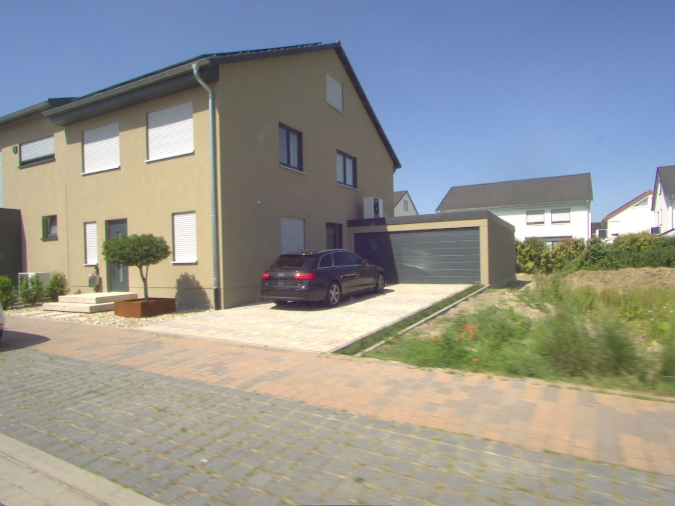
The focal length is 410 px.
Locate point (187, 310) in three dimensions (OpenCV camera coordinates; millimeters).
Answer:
(-3965, 1470, 10945)

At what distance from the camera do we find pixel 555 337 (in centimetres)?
542

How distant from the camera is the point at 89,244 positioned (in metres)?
13.7

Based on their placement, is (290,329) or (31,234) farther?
(31,234)

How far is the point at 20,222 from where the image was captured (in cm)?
1539

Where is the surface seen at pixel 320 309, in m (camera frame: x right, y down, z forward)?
(-0.42, 1.36, 10.35)

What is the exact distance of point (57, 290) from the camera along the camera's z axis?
43.8 feet

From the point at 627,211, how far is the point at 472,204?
1129 inches

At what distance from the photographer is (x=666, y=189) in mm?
35161

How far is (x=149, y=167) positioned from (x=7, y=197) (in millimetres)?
8267

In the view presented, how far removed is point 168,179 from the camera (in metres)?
11.8

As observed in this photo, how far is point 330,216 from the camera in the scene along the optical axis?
52.3 feet

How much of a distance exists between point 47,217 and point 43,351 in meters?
10.2

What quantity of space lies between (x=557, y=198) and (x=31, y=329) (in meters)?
41.2

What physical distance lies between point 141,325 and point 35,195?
389 inches

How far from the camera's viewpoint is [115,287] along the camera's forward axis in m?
13.0

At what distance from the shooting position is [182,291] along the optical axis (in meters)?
11.5

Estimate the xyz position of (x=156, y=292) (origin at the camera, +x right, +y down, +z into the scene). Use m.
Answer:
(-5.26, 1.12, 12.02)

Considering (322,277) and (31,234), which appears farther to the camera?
(31,234)

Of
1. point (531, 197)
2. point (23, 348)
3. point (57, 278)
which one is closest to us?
point (23, 348)

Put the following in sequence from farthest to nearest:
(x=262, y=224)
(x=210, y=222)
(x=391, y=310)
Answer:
(x=262, y=224) → (x=210, y=222) → (x=391, y=310)

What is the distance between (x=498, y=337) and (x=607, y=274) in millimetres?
22226

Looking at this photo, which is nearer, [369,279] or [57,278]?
[369,279]
